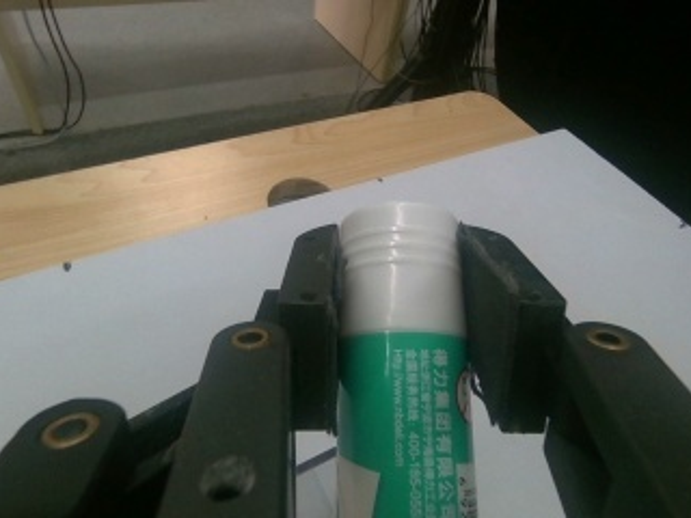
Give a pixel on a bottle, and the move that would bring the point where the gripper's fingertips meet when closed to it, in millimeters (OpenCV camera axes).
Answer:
[402, 357], offset (0, 16, -26)

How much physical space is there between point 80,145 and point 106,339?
4.301ft

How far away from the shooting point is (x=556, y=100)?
1087 millimetres

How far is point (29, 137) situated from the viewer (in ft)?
4.319

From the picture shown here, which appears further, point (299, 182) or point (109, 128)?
point (109, 128)

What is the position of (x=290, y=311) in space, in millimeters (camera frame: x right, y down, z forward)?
(-9, 9, 78)

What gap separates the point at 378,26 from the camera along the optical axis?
1.631 metres

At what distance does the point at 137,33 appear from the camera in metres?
1.787

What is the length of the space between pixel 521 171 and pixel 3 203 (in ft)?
1.192

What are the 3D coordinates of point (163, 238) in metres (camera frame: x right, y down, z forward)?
(-0.106, -0.012, 0.272)

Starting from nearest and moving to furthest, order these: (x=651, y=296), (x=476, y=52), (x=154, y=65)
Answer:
(x=651, y=296) < (x=476, y=52) < (x=154, y=65)

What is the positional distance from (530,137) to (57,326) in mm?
403

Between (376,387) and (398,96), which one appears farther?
(398,96)

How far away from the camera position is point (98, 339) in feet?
0.740

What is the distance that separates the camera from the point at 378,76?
1708 millimetres

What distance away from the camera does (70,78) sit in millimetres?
1520

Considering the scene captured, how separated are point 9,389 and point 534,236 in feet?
1.007

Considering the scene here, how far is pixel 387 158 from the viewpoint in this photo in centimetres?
38.6
